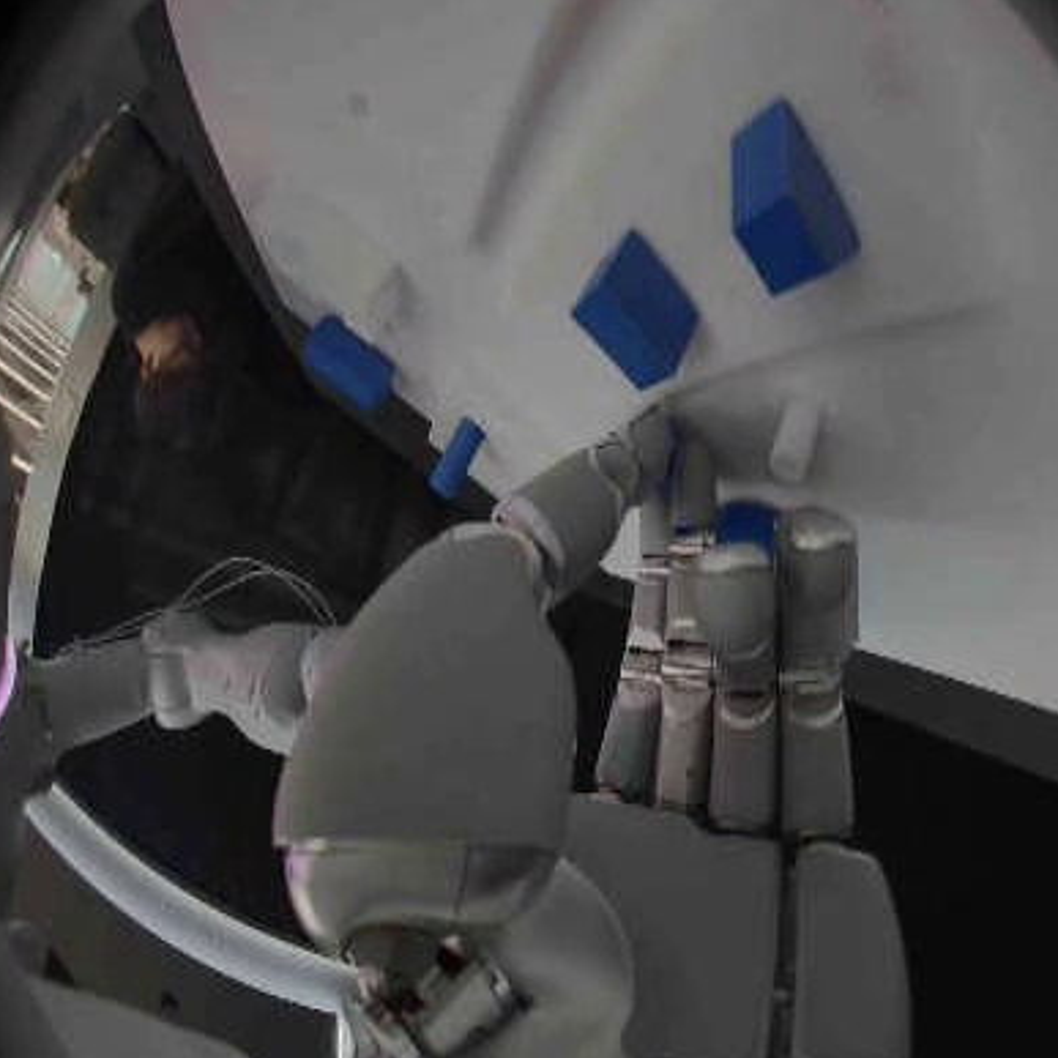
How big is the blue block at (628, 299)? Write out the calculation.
Physical size ~ 2.0 cm
Edge pixels: (600, 268), (680, 358)
Size in pixels = sqrt((680 - 600)**2 + (358 - 268)**2) = 120 px
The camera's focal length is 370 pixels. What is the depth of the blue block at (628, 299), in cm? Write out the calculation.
Depth = focal length * physical size / size in pixels = 370 * 2.0 / 120 = 6.2 cm
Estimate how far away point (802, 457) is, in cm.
7.4
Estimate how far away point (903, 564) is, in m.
0.099
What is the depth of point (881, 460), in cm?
7.6
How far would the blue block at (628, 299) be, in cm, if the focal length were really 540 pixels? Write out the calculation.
Depth = focal length * physical size / size in pixels = 540 * 2.0 / 120 = 9.0 cm
